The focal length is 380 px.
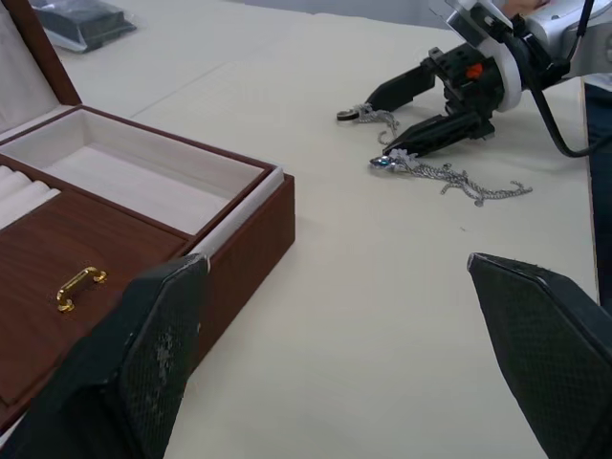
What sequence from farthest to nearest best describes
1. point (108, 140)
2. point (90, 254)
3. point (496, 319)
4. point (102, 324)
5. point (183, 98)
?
point (183, 98) → point (108, 140) → point (90, 254) → point (496, 319) → point (102, 324)

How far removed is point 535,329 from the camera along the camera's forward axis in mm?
73

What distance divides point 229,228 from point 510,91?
9.32 inches

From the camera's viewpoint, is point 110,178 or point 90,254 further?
point 110,178

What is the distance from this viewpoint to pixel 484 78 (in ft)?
0.930

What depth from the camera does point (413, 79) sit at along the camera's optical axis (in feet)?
1.134

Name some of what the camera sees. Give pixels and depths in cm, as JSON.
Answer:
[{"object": "tray", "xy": [124, 229], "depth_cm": 17.2}]

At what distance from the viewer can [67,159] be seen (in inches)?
10.27

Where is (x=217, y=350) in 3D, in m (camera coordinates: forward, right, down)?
(0.192, -0.045, 0.064)

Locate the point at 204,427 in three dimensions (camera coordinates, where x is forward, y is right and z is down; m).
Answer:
(0.164, -0.045, 0.089)

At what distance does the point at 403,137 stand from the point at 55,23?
488 millimetres

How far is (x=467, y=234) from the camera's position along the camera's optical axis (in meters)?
0.251

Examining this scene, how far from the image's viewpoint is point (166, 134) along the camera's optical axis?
23.3cm

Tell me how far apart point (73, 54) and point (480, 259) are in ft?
1.962

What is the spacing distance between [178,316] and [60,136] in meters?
0.240

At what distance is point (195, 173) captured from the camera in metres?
0.233

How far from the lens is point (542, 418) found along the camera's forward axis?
72mm

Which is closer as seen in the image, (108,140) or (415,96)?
(108,140)
